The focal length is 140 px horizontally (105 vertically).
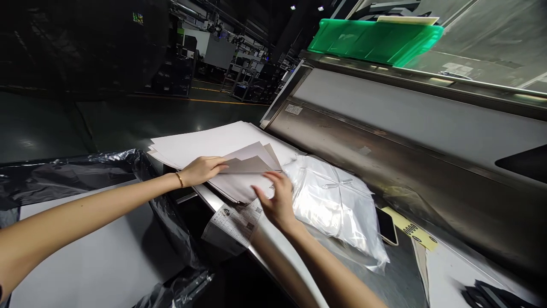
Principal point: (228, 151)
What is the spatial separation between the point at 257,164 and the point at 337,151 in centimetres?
50.1

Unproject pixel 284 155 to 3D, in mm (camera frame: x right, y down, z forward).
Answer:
(228, 23, 549)

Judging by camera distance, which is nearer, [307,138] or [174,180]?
[174,180]

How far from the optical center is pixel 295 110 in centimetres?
61.3

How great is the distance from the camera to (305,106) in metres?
0.586

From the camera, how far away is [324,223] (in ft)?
1.036

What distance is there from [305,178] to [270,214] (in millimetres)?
240

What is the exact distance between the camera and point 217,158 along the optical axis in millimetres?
260

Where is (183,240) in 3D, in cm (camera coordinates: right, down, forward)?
(-11.8, 30.9, 35.0)

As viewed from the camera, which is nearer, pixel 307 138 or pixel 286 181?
pixel 286 181

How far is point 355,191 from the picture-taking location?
0.400 meters

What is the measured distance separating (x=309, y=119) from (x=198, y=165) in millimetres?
585

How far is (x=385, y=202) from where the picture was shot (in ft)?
1.649

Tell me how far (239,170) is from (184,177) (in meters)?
0.119

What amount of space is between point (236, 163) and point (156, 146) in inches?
9.67

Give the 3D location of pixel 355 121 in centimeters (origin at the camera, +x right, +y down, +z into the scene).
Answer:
(47.9, -14.7, 51.1)

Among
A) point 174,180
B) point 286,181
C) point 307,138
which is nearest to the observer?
point 174,180

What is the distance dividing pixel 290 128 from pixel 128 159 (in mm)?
726

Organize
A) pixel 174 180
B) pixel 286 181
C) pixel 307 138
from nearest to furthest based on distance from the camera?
1. pixel 174 180
2. pixel 286 181
3. pixel 307 138

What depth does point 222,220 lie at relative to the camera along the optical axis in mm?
277

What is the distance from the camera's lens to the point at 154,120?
1863 millimetres

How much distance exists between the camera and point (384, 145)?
1.623 ft
